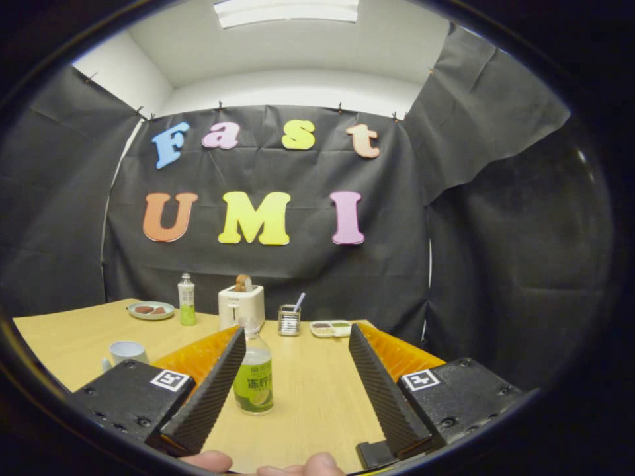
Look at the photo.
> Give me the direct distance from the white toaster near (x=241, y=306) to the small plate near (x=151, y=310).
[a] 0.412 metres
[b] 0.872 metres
a
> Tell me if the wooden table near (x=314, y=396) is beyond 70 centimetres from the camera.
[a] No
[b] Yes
a
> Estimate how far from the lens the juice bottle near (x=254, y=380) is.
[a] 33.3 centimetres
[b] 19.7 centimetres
b
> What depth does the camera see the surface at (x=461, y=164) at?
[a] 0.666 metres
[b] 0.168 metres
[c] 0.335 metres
a
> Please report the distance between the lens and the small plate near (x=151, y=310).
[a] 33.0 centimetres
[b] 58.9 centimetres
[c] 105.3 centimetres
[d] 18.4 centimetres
b
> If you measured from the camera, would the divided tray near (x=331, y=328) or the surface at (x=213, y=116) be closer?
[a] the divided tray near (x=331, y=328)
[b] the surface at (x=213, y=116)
a
